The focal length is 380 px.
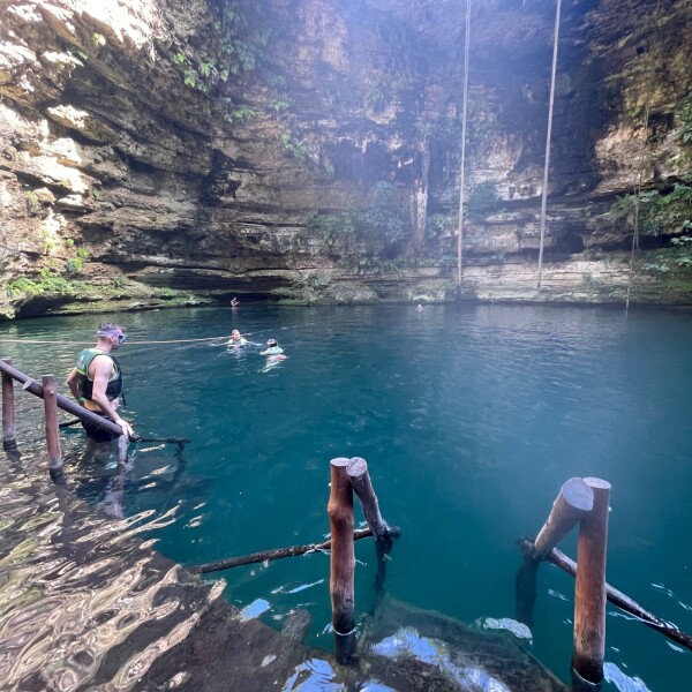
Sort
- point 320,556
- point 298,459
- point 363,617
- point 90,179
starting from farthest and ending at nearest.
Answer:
point 90,179
point 298,459
point 320,556
point 363,617

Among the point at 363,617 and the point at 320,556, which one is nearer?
the point at 363,617

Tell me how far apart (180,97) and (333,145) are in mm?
9297

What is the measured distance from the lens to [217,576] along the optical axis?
3.16 meters

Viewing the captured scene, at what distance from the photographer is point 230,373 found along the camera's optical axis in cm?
952

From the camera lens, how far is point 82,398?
189 inches

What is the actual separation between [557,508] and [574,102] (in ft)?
89.5

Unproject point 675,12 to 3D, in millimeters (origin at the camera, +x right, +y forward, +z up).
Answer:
(15028, 17406, 15239)

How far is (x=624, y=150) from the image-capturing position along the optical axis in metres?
20.2

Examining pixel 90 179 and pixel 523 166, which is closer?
pixel 90 179

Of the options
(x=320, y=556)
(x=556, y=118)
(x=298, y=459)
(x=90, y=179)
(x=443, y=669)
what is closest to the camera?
(x=443, y=669)

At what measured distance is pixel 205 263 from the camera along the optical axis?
22.3m

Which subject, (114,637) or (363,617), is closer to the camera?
(114,637)

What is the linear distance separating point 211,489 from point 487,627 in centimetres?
313

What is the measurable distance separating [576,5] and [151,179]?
24.2 metres

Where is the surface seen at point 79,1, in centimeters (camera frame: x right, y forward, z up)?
(-921, 1316, 1188)

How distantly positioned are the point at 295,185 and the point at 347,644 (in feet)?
80.5

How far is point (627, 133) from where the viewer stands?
65.6 feet

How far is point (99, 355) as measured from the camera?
448cm

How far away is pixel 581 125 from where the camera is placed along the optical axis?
71.2ft

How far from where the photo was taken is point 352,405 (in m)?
7.29

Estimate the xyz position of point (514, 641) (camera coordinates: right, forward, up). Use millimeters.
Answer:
(1160, 2617, -2030)

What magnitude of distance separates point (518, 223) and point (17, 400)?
83.6 feet
